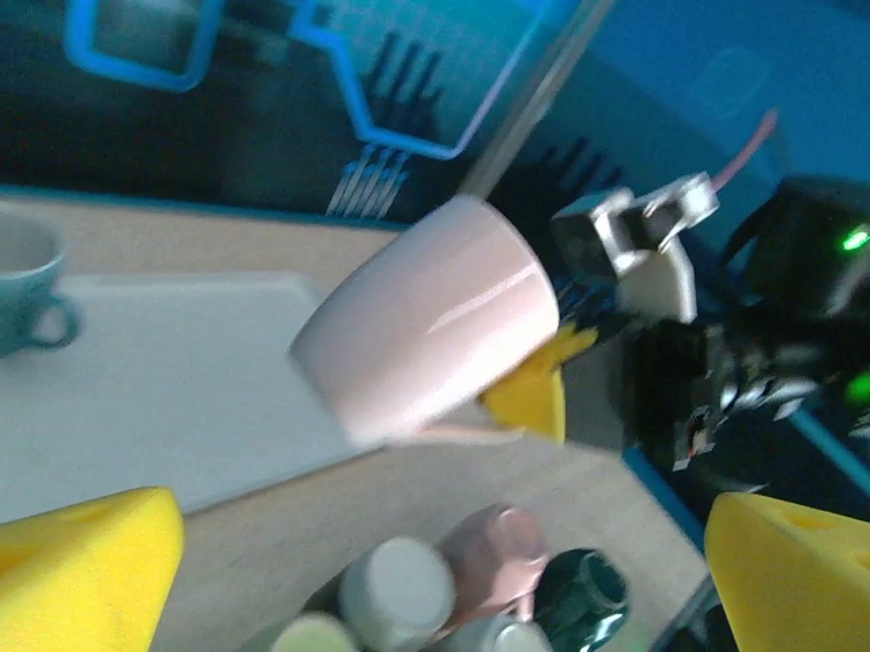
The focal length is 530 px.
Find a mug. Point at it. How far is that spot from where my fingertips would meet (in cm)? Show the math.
Where the fingertips would meet: at (442, 519), depth ~ 9.3 cm
Mug: at (31, 251), depth ~ 41.2 cm
Ahead = object depth - fingertip depth = 41.2 - 9.3 = 31.9 cm
Right of the fingertips ~ -31.8 cm
Down from the fingertips ~ -9.2 cm
Straight-line distance = sqrt(ahead**2 + right**2 + down**2) = sqrt(31.9**2 + (-31.8)**2 + (-9.2)**2) = 46.0 cm
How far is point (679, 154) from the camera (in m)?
0.781
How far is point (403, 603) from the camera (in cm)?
34.5
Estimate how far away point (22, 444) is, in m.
0.388
